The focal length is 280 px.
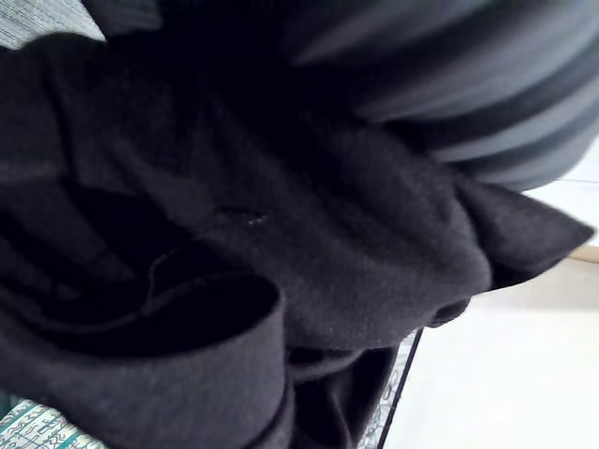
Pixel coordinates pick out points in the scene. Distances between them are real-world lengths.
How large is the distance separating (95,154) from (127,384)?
0.154 ft

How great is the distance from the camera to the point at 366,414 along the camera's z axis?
0.074m

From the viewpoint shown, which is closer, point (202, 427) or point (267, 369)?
point (202, 427)

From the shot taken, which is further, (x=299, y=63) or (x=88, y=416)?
(x=299, y=63)

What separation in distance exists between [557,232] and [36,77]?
11.2 cm

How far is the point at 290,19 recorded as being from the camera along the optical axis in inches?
2.29

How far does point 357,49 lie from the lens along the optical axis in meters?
0.062

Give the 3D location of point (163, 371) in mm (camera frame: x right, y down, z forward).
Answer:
(-31, 30, 61)

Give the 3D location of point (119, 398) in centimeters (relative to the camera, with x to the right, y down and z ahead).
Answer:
(-3.4, 3.0, 5.1)

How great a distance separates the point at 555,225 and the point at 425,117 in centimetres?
4.4

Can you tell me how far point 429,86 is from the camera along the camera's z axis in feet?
0.207

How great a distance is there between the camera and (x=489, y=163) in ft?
0.230

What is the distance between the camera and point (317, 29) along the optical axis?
0.060 meters

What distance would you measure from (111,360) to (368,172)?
0.202 ft

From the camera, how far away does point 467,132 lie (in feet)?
0.225

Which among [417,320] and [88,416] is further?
[417,320]

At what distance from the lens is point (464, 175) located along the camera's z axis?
0.071 meters
